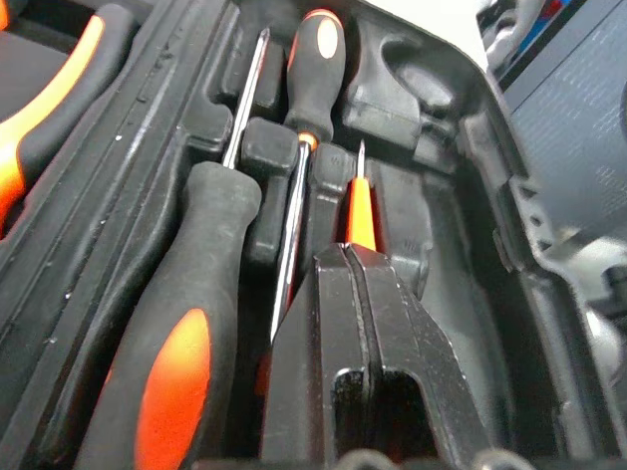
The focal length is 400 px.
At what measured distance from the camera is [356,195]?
129 millimetres

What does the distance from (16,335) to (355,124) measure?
130mm

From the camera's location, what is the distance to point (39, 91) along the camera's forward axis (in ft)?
0.362

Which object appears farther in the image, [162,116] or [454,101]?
[454,101]

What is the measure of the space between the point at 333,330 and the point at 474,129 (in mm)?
154

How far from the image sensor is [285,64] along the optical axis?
17.2cm

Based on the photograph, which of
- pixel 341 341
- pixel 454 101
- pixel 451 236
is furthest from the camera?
pixel 454 101

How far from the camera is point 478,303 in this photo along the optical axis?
5.70 inches

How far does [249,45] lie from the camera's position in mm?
166

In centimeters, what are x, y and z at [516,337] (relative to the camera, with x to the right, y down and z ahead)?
(6.8, 3.4, 13.2)

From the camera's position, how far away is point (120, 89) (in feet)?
0.361

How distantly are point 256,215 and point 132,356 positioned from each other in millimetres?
54

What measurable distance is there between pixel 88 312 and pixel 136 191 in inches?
1.26

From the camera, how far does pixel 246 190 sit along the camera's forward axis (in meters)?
0.109

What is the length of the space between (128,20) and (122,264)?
9.3cm

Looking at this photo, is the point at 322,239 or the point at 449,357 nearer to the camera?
the point at 449,357

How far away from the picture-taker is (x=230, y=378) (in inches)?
3.16

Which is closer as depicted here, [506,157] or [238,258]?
[238,258]

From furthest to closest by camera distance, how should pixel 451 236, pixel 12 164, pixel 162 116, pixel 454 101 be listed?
pixel 454 101 → pixel 451 236 → pixel 162 116 → pixel 12 164

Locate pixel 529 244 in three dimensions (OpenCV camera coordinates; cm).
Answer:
(7.7, 0.3, 13.9)

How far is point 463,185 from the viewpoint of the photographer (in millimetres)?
171

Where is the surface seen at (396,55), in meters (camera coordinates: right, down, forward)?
(0.042, -0.092, 0.201)

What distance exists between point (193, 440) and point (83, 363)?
0.026m
